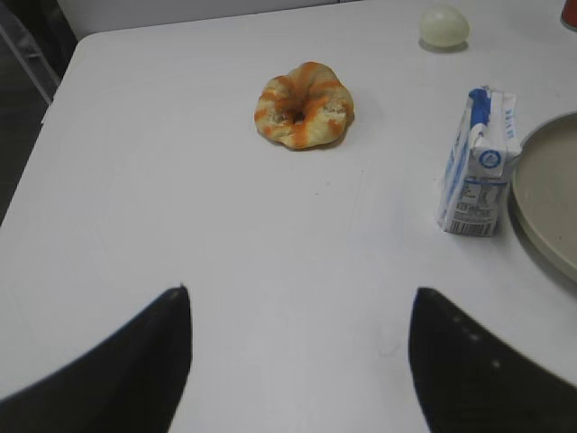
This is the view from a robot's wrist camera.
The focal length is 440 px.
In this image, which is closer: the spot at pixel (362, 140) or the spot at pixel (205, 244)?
The spot at pixel (205, 244).
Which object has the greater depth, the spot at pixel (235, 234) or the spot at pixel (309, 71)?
The spot at pixel (309, 71).
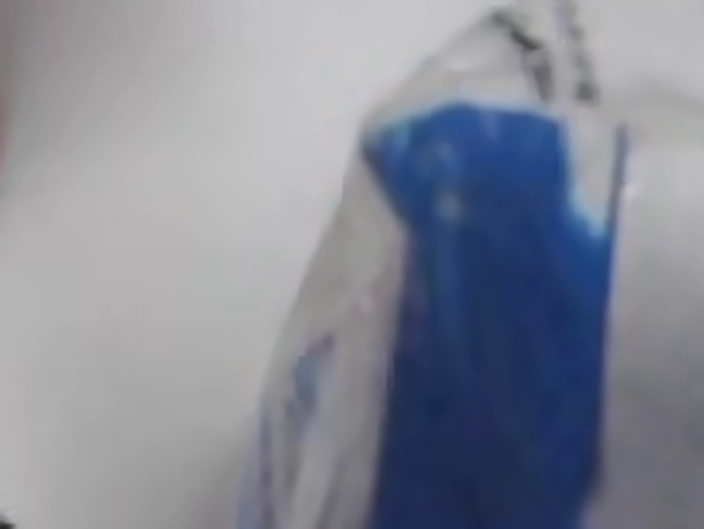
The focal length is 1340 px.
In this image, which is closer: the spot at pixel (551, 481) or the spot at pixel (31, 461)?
The spot at pixel (551, 481).
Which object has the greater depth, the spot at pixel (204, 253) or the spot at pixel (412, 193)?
The spot at pixel (204, 253).
